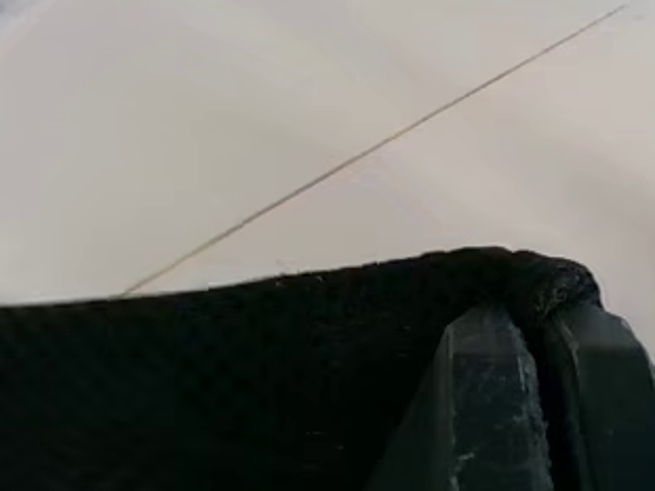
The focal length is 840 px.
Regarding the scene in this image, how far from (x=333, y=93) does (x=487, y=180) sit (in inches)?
3.05

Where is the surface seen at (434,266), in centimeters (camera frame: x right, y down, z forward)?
(1.2, 0.2, 9.5)

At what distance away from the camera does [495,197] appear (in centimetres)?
34.2

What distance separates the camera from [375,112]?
0.367m

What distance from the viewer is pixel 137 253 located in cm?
26.2

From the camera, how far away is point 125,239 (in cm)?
26.5

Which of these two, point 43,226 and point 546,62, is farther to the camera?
point 546,62

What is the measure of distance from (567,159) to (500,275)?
1.034 ft

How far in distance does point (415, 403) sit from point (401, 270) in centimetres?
2.6

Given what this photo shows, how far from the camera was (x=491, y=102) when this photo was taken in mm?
410

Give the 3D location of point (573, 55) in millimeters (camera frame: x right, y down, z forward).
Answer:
(148, -115, 491)

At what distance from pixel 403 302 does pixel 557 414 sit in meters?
0.029

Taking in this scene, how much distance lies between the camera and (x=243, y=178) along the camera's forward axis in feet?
1.003

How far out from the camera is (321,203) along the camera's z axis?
1.007ft

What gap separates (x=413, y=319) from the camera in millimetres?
95

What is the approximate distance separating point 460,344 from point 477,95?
348mm

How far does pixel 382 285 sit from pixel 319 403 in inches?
0.71

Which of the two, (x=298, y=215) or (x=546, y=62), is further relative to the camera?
(x=546, y=62)

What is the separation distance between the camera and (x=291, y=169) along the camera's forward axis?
1.041 ft

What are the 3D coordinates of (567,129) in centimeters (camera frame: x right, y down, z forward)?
(12.1, -5.9, 41.2)
